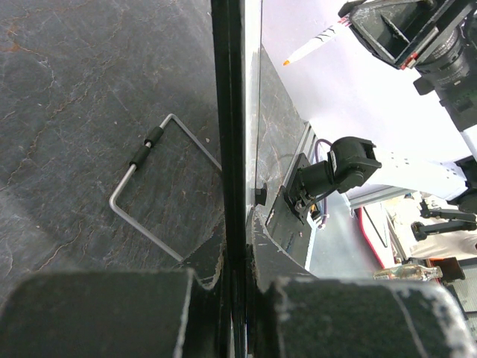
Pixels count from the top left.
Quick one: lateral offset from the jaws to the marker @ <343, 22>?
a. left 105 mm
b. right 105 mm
b
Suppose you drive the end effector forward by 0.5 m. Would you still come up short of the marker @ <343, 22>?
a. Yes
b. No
b
